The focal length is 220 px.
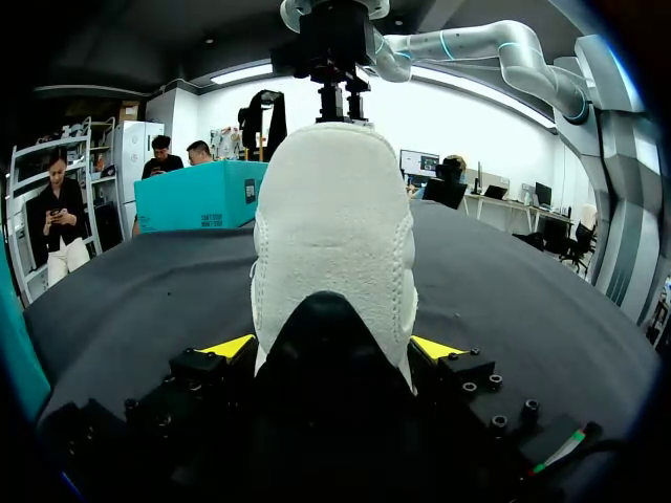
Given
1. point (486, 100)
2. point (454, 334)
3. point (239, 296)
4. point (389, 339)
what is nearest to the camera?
point (389, 339)

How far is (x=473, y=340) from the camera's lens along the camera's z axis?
0.433 ft

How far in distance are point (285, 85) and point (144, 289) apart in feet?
11.836

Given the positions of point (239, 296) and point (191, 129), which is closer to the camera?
point (239, 296)

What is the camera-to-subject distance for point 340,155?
0.213 ft

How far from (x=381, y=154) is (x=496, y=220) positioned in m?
4.004

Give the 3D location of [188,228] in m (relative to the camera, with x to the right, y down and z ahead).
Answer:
(-0.307, -0.059, 0.393)

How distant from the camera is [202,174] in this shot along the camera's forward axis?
34.9cm

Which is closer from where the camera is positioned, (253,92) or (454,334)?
(454,334)

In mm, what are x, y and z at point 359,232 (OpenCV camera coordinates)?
(8, -7, 65)

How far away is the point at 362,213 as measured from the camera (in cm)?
6.6

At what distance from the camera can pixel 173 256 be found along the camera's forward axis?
272 millimetres

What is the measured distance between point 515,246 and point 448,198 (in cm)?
179.9

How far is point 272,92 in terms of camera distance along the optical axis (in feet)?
6.177

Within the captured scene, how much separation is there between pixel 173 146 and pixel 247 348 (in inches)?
146.79

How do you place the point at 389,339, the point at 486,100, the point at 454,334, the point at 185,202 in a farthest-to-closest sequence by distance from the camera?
1. the point at 486,100
2. the point at 185,202
3. the point at 454,334
4. the point at 389,339

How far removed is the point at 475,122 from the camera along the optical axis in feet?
8.256

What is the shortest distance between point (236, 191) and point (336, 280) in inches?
16.47

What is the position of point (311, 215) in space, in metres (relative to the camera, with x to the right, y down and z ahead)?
(-0.007, -0.013, 0.066)

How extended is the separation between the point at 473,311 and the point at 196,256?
0.343 metres

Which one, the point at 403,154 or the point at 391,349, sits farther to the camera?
the point at 403,154

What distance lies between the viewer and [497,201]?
8.148ft

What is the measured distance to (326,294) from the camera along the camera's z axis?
0.065 metres
